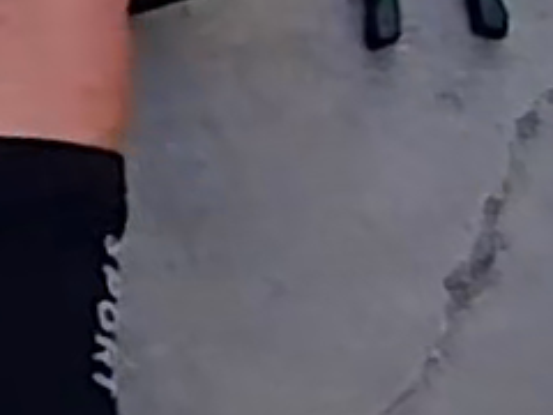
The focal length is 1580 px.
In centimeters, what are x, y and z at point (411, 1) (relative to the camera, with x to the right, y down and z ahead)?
(6.6, -10.1, 76.9)

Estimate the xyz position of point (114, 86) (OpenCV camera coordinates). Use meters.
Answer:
(-0.045, -0.034, 0.442)

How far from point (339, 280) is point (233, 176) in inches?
2.88

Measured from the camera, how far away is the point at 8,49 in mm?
432

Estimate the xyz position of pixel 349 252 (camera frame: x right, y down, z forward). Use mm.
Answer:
(36, 22, 773)

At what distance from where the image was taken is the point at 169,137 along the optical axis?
780mm

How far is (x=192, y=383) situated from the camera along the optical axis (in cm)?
76.1

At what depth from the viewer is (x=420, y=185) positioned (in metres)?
0.77

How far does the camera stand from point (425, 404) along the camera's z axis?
770 millimetres

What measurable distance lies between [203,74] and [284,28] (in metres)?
0.05

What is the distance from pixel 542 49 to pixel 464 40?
0.133 feet

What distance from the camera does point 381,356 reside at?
0.77 meters

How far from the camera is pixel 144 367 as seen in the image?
758 millimetres

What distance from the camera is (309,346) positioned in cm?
77.1

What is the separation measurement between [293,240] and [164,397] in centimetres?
9.9

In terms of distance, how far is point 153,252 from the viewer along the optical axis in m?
0.76

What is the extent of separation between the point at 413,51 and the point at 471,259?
0.349 ft
